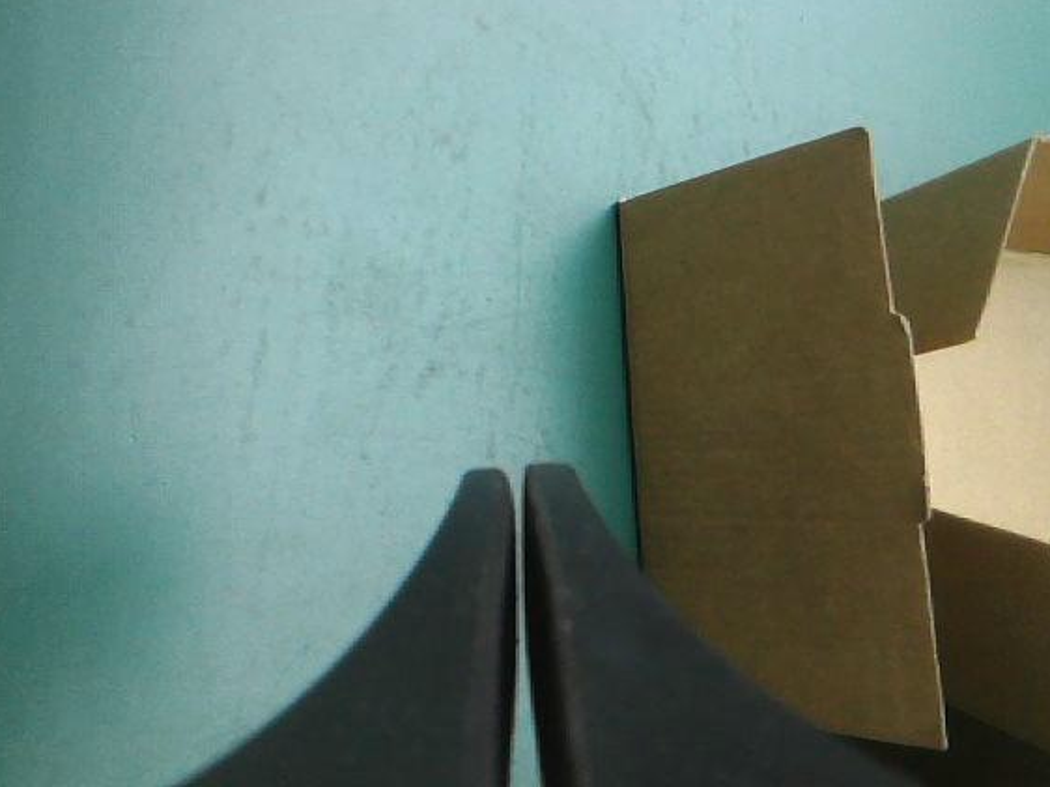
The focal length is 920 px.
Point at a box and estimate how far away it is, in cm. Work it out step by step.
Position in the image: (780, 423)
Opposite edges: (865, 133), (865, 735)
Size in the image = 735 - 133 = 602 px
True size ≈ 16.6 cm
Depth = focal length × true size / size in the image = 920 × 16.6 / 602 = 25.4 cm
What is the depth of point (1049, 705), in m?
0.283
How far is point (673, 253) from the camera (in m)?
0.322
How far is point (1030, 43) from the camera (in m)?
0.496
